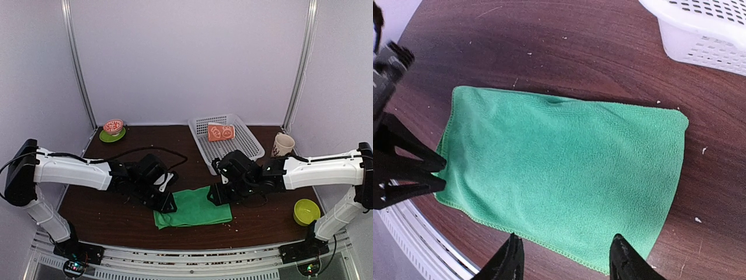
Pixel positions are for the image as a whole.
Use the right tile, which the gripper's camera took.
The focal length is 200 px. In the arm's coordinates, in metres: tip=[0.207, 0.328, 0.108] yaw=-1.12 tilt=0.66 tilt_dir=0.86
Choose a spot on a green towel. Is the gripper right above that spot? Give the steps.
Green towel: at (566, 175)
Where the gripper would land: (592, 214)
Gap right in the picture ≈ -0.025 m
Gap up in the picture ≈ 0.036 m
Picture right, in the arm's axes = (cos(yaw), sin(yaw)) = (cos(-1.12), sin(-1.12)) = (0.436, -0.900)
Picture up, in the arm's axes = (-sin(yaw), cos(yaw)) = (0.900, 0.436)
Move = gap right × picture right + gap up × picture up = -0.025 × (0.436, -0.900) + 0.036 × (0.900, 0.436) = (0.021, 0.038) m
New position = tip + move = (0.207, 0.328) + (0.021, 0.038) = (0.228, 0.366) m
Distance to move = √(0.021² + 0.038²) = 0.043 m
Lined up (within 0.02 m)? 0.043 ≥ 0.02, so no
